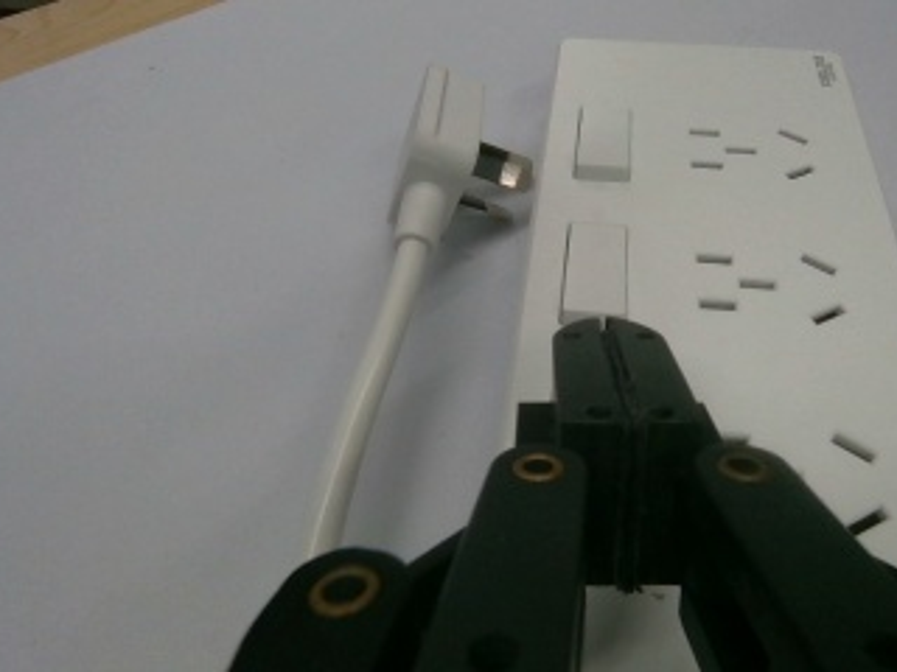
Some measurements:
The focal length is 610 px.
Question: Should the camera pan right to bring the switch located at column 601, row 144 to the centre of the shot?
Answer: yes

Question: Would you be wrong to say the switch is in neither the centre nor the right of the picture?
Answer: yes

